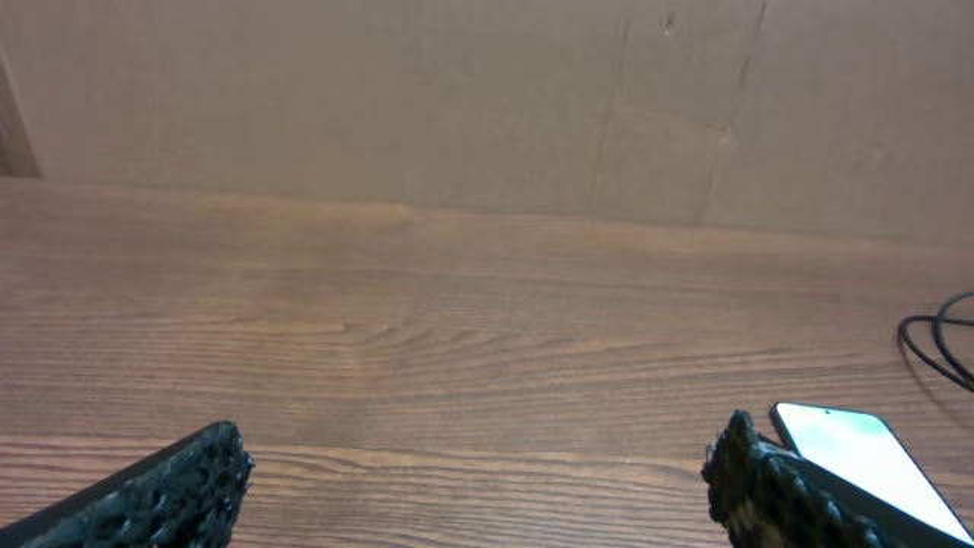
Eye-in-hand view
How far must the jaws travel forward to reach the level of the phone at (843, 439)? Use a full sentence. Ignoring sideways offset, the phone at (843, 439) is ahead of the fingertips along the gripper's axis by 6.8 inches.
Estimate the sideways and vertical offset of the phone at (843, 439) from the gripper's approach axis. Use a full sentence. The alignment correction needed for the phone at (843, 439) in the gripper's frame is 9.3 inches right and 6.6 inches down.
